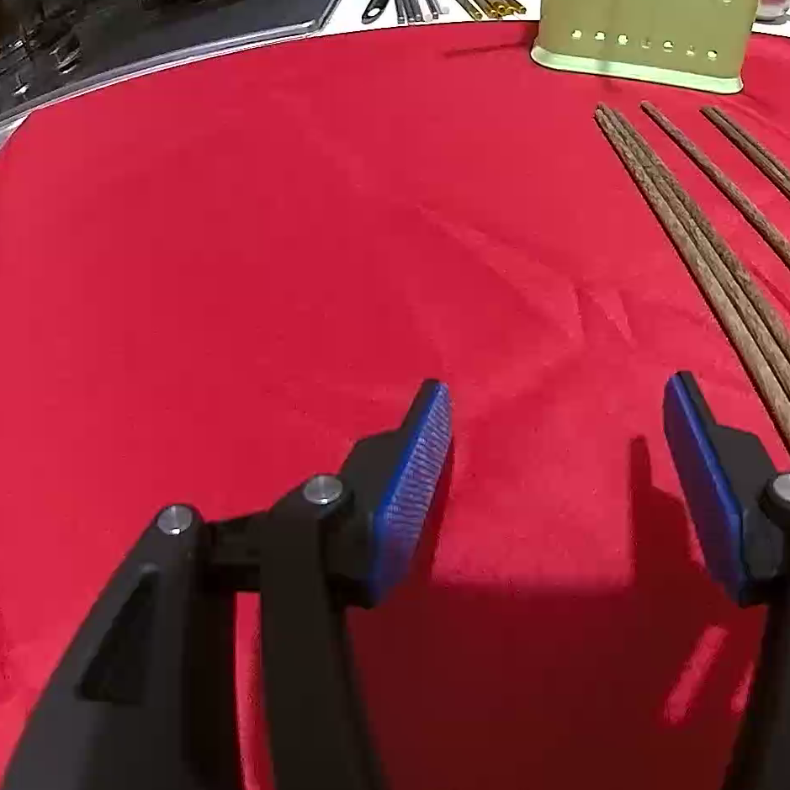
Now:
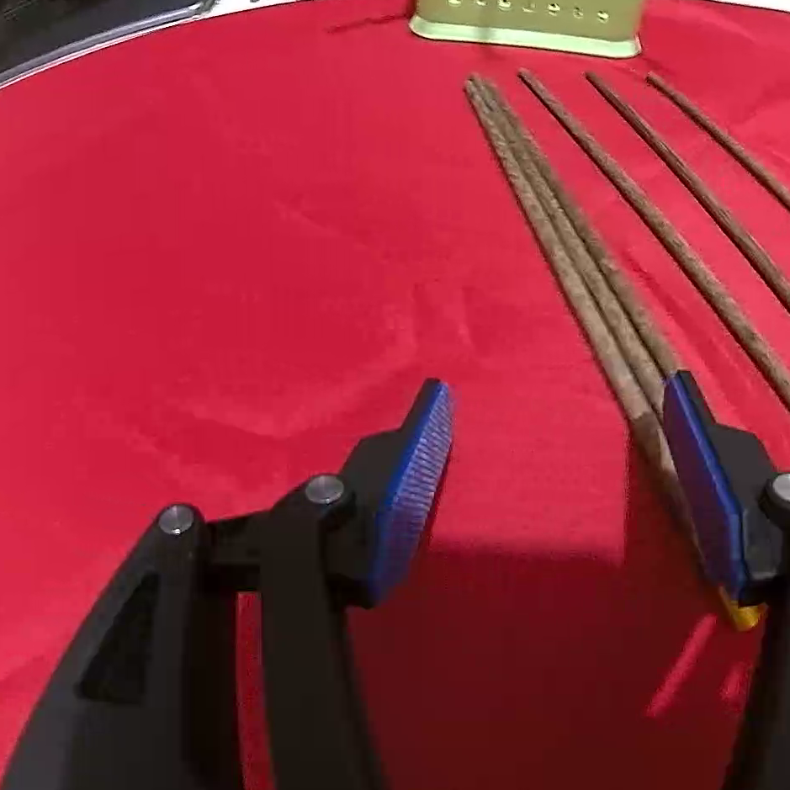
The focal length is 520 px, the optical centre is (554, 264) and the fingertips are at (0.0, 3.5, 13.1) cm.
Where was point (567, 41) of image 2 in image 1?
[678, 76]
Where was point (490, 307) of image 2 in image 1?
[619, 316]
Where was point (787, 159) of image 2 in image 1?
out of view
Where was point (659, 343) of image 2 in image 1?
[789, 343]
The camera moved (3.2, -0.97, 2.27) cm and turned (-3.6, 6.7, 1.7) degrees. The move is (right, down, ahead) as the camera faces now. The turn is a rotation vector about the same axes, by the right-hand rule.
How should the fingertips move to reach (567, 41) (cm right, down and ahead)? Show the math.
Same point in image 1: (678, 76)
Lens distortion: too large to triangulate
Estimated depth ≈ 28.4 cm
Right of the camera ≈ 0.7 cm
Down from the camera ≈ -13.0 cm
Offset = (right, down, depth) - fingertips = (0.7, -13.0, 28.4) - (0.0, 3.5, 13.1) = (0.7, -16.5, 15.3) cm
If I closed now, would that point be between the fingertips? no
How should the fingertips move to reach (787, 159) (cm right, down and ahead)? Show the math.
Same point in image 1: out of view, so can't triangulate
Estimated depth ≈ 24.9 cm
Right of the camera ≈ 12.2 cm
Down from the camera ≈ -5.5 cm
Offset = (right, down, depth) - fingertips = (12.2, -5.5, 24.9) - (0.0, 3.5, 13.1) = (12.2, -9.0, 11.8) cm
If I closed now, would that point be between the fingertips? no
